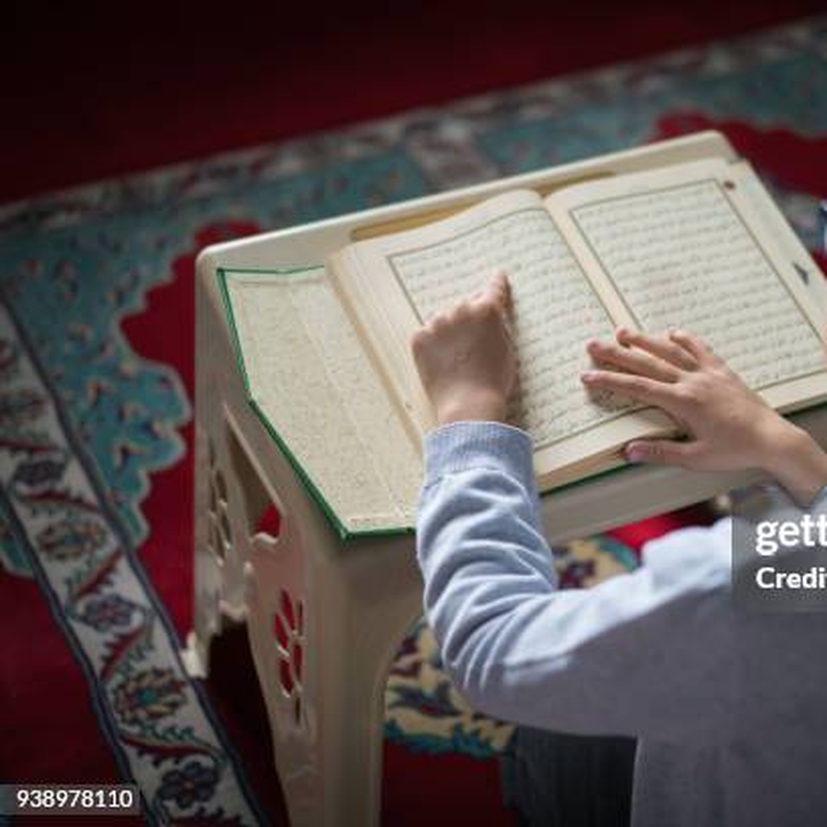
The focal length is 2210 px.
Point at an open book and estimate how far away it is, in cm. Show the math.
Location: (560, 307)
Endpoints: (250, 392), (803, 252)
Span in pixels = sqrt((803 - 250)^2 + (392 - 252)^2) = 570 px
True span ≈ 39.3 cm
Distance from the camera = focal length * true span / span in pixels = 2210 * 39.3 / 570 = 152.4 cm
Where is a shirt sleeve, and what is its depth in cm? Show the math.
Location: (568, 629)
Endpoints: (422, 503), (722, 714)
Span in pixels = sqrt((722 - 422)^2 + (714 - 503)^2) = 367 px
True span ≈ 21.2 cm
Distance from the camera = focal length * true span / span in pixels = 2210 * 21.2 / 367 = 127.7 cm
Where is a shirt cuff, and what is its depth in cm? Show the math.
Location: (477, 450)
Endpoints: (422, 448), (532, 453)
Span in pixels = sqrt((532 - 422)^2 + (453 - 448)^2) = 110 px
True span ≈ 6.9 cm
Distance from the camera = focal length * true span / span in pixels = 2210 * 6.9 / 110 = 138.6 cm
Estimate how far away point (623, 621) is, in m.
1.237
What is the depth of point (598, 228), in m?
1.576
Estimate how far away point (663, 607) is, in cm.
122.4
